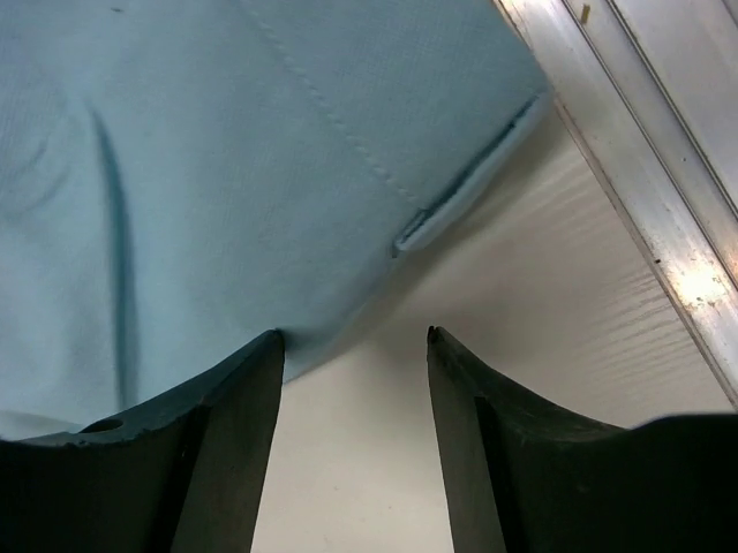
Operator: Operator check: the cloth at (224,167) left or right of TCP?
Robot: left
Operator: From the camera, how far is the cloth?
Robot: around 16.9 cm
